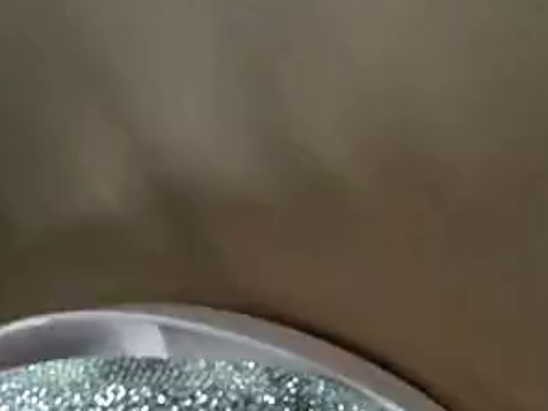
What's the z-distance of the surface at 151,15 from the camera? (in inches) 5.2 inches.
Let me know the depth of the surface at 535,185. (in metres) 0.117 metres.
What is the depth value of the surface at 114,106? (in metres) 0.141 metres.
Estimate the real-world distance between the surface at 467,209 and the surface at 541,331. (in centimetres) 2.6 centimetres.
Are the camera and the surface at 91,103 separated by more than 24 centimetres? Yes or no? No.
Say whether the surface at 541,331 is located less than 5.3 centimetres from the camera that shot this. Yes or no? No.
